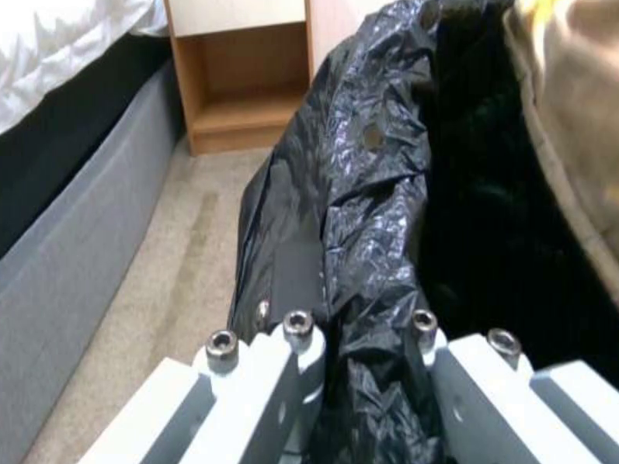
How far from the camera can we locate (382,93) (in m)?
0.123

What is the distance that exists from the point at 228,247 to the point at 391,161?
0.766 m

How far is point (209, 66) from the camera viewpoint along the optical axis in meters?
1.351

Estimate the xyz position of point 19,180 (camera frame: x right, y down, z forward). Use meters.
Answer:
(-0.444, -0.059, 0.561)

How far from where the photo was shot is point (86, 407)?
58.1 cm

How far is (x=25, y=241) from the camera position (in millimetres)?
559

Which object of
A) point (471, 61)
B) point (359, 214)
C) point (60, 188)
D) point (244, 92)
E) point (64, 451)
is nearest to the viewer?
point (359, 214)

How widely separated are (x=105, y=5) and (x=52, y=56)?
0.576 feet

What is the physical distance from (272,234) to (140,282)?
0.727m

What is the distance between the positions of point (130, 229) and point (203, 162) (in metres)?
0.355

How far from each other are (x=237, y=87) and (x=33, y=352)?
99.5 centimetres

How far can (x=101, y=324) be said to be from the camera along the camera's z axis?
703mm

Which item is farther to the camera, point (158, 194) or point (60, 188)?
point (158, 194)

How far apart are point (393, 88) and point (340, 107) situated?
0.018 meters

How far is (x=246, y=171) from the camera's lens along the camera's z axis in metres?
1.080

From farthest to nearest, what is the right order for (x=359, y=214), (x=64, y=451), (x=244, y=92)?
(x=244, y=92)
(x=64, y=451)
(x=359, y=214)

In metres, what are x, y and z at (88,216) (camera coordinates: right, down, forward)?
(-0.412, -0.022, 0.689)

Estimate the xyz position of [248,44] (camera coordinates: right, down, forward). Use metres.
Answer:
(-0.215, -0.498, 1.330)

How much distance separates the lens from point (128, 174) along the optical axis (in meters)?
0.844

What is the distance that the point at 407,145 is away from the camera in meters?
0.117

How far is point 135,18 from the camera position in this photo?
84.2 cm

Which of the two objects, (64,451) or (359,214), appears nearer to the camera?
(359,214)

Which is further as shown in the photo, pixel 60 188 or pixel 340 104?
pixel 60 188
